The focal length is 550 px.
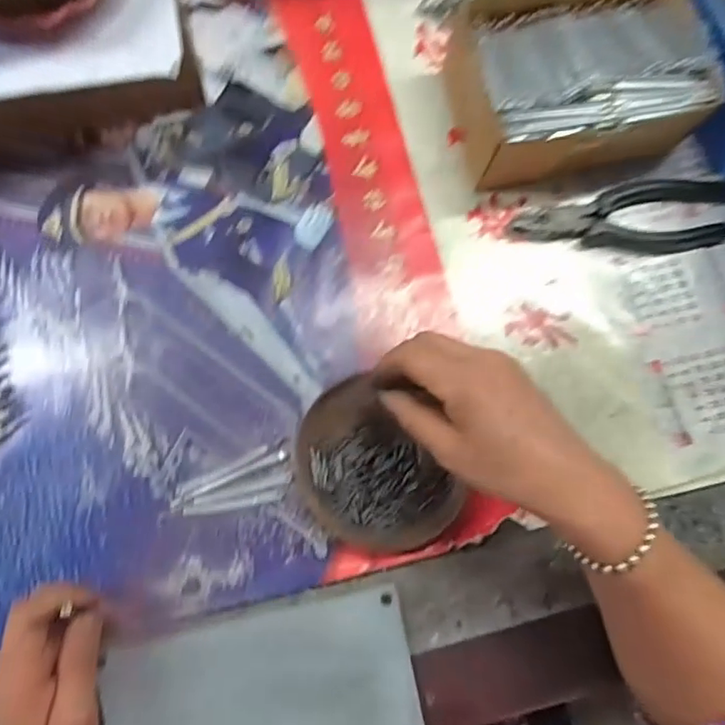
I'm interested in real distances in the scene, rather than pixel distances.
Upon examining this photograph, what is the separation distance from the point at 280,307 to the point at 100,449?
0.166 meters

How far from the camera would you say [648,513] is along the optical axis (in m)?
0.305

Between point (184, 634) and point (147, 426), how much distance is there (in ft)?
0.464

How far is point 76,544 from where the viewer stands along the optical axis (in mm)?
371

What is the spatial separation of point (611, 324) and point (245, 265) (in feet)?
0.914

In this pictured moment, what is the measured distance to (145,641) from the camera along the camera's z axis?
0.358m

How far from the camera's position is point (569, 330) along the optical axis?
42.4 centimetres

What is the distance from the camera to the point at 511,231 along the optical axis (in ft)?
1.412

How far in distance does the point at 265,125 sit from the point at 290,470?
0.275 metres

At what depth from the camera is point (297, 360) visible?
408 mm

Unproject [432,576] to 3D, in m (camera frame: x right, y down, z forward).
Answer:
(0.046, 0.145, 0.384)

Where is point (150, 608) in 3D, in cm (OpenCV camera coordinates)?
(-14.3, 16.4, 36.4)

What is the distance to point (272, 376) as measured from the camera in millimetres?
405

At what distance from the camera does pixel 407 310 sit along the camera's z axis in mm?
418

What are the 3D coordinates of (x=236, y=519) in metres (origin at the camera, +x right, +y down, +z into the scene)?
(-0.089, 0.109, 0.382)

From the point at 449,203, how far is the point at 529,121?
82 millimetres

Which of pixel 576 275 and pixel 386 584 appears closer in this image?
pixel 386 584

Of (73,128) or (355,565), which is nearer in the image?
(355,565)

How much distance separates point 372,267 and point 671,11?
0.276 m

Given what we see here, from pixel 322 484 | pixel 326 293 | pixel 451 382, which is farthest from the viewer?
pixel 326 293

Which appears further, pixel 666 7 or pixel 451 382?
pixel 666 7

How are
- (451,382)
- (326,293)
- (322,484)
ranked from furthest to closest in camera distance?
(326,293) > (322,484) > (451,382)

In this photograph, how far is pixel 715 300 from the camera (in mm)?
435
